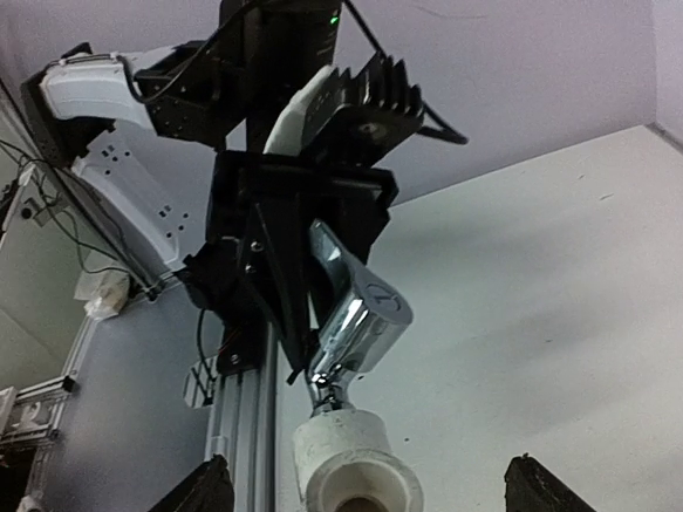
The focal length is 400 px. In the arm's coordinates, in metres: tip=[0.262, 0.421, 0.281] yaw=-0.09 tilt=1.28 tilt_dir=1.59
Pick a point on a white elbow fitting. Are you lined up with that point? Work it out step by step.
White elbow fitting: pixel (352, 480)
Spot straight below the gripper: (396, 501)
Gap right in the picture ≈ -0.014 m
Gap up in the picture ≈ 0.008 m
Picture right, in the arm's axes = (cos(yaw), sin(yaw)) = (cos(-0.09), sin(-0.09)) = (0.996, -0.090)
Picture up, in the arm's axes = (-sin(yaw), cos(yaw)) = (0.090, 0.996)
Move = gap right * picture right + gap up * picture up = -0.014 * (0.996, -0.090) + 0.008 * (0.090, 0.996) = (-0.013, 0.009) m
Target = tip + move = (0.262, 0.421) + (-0.013, 0.009) = (0.249, 0.430) m
Distance to move = sqrt((-0.013)^2 + 0.009^2) = 0.016 m
Lined up (within 0.02 m)? 0.016 < 0.02, so yes
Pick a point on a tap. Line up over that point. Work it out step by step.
Tap: pixel (357, 316)
Spot straight below the gripper: (396, 501)
Gap right in the picture ≈ -0.009 m
Gap up in the picture ≈ 0.067 m
Picture right, in the arm's axes = (cos(yaw), sin(yaw)) = (cos(-0.09), sin(-0.09)) = (0.996, -0.090)
Picture up, in the arm's axes = (-sin(yaw), cos(yaw)) = (0.090, 0.996)
Move = gap right * picture right + gap up * picture up = -0.009 * (0.996, -0.090) + 0.067 * (0.090, 0.996) = (-0.003, 0.068) m
Target = tip + move = (0.262, 0.421) + (-0.003, 0.068) = (0.259, 0.489) m
Distance to move = sqrt((-0.003)^2 + 0.068^2) = 0.068 m
Lined up before the move (within 0.02 m)? 0.068 >= 0.02, so no
